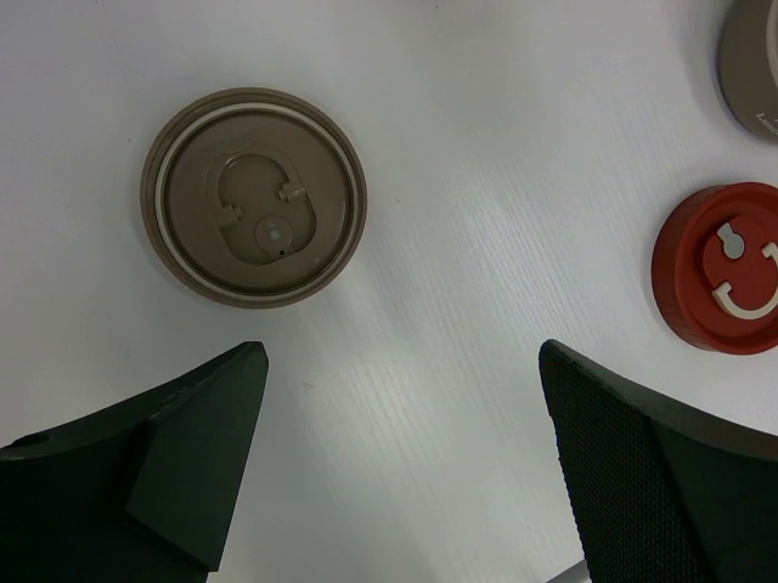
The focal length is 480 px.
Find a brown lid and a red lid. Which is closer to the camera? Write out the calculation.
Brown lid: at (255, 191), depth ≈ 26.1 cm
Red lid: at (714, 264), depth ≈ 30.4 cm
Depths: 26.1 < 30.4
Closer: brown lid
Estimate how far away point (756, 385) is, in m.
0.337
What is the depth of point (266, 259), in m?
0.264
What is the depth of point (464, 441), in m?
0.297
